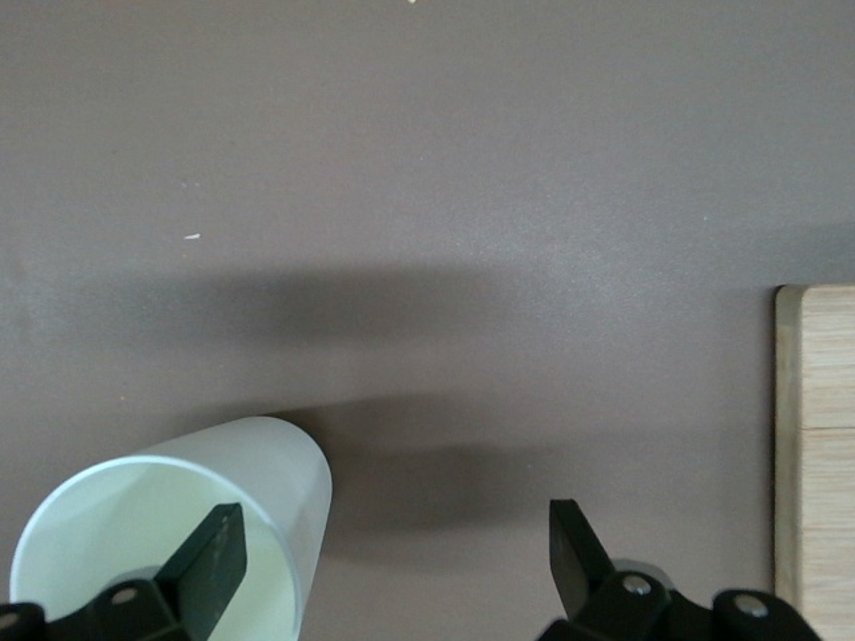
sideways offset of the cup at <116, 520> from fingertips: left 9 centimeters
